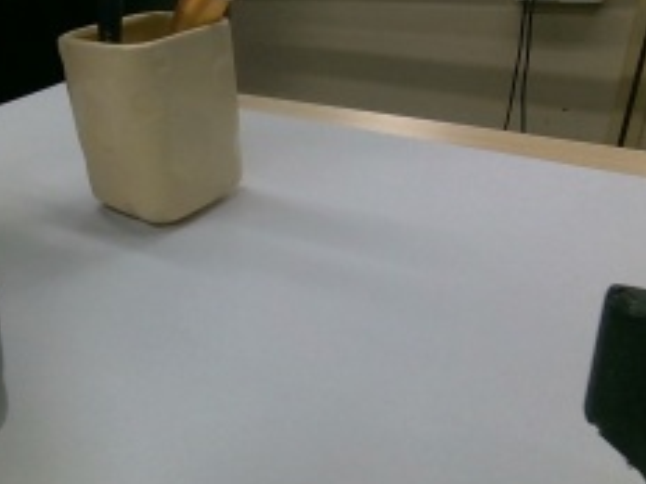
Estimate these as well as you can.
Prompt: How far does the spot at pixel (416, 349) sit from the spot at pixel (432, 143) (meters)?
Response: 0.238 m

Prompt: depth check: the spot at pixel (355, 382) beyond the spot at pixel (343, 237)? True or false?
Response: false

Prompt: How far away does the spot at pixel (416, 349) sit from the point where this was shot (meters)?
Response: 0.262 m

Prompt: please estimate depth for the spot at pixel (98, 173)
Answer in meters.
Response: 0.358 m

Prompt: Between the spot at pixel (98, 173) and the spot at pixel (215, 440), what's the distance (meters)?
Response: 0.208 m

Prompt: How far is it from the spot at pixel (343, 237) over to the spot at pixel (549, 101) (meters)?
Response: 1.248 m

Prompt: What depth would a depth sensor at the camera report for the spot at pixel (432, 143) (meters)?
Response: 0.465 m

